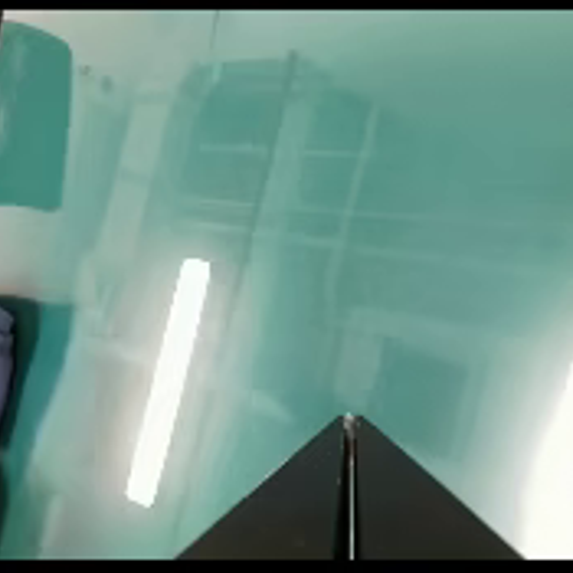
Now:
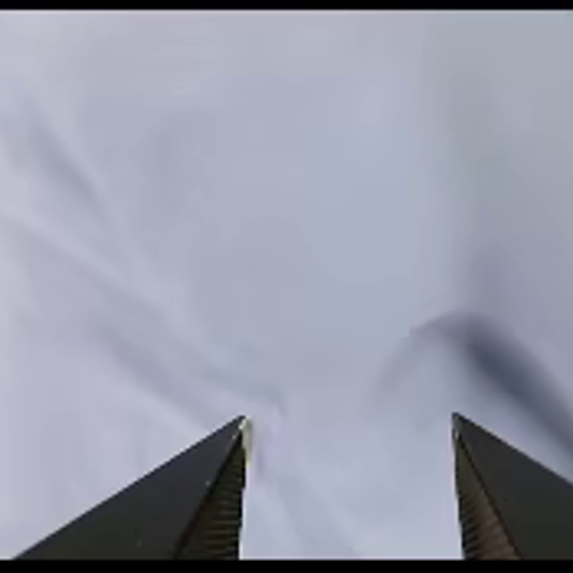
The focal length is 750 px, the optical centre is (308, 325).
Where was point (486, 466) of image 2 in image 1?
on the gripper
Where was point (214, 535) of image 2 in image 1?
on the gripper
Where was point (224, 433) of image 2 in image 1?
on the gripper
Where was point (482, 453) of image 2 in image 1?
on the gripper
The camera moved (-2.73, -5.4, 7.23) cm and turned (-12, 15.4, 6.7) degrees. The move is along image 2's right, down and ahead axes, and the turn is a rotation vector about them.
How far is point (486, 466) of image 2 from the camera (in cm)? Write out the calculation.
Same point in image 1: it moves with the camera, so can't triangulate
Depth by eye ~ 14.0 cm
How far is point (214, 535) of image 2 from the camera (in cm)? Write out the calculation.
Same point in image 1: it moves with the camera, so can't triangulate
Depth by eye ~ 14.1 cm
